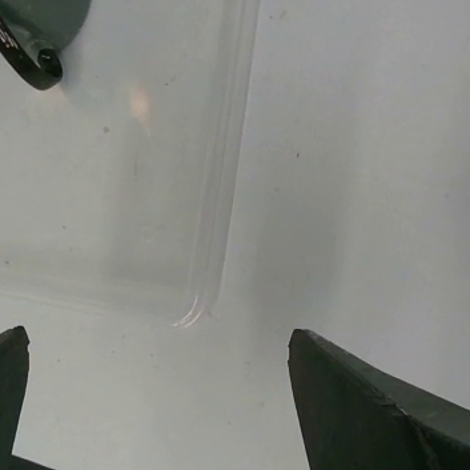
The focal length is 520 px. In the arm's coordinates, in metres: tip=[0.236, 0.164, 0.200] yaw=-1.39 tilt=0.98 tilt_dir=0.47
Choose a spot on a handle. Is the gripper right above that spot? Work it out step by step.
Handle: pixel (44, 71)
Spot straight below the gripper: (279, 315)
Error right in the image ≈ -0.139 m
Error up in the image ≈ 0.158 m
Image right, in the arm's axes = (cos(yaw), sin(yaw)) = (cos(-1.39), sin(-1.39)) = (0.180, -0.984)
Image up, in the arm's axes = (-sin(yaw), cos(yaw)) = (0.984, 0.180)
Move = error right × image right + error up × image up = -0.139 × (0.180, -0.984) + 0.158 × (0.984, 0.180) = (0.130, 0.165) m
New position = tip + move = (0.236, 0.164) + (0.130, 0.165) = (0.366, 0.329) m
Length of the move = √(0.130² + 0.165²) = 0.210 m
Lined up (within 0.02 m)? 0.210 ≥ 0.02, so no
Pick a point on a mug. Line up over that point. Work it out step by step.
Mug: pixel (24, 4)
Spot straight below the gripper: (279, 315)
Error right in the image ≈ -0.140 m
Error up in the image ≈ 0.192 m
Image right, in the arm's axes = (cos(yaw), sin(yaw)) = (cos(-1.39), sin(-1.39)) = (0.180, -0.984)
Image up, in the arm's axes = (-sin(yaw), cos(yaw)) = (0.984, 0.180)
Move = error right × image right + error up × image up = -0.140 × (0.180, -0.984) + 0.192 × (0.984, 0.180) = (0.164, 0.172) m
New position = tip + move = (0.236, 0.164) + (0.164, 0.172) = (0.400, 0.336) m
Length of the move = √(0.164² + 0.172²) = 0.238 m
Lined up before the move (within 0.02 m)? 0.238 ≥ 0.02, so no
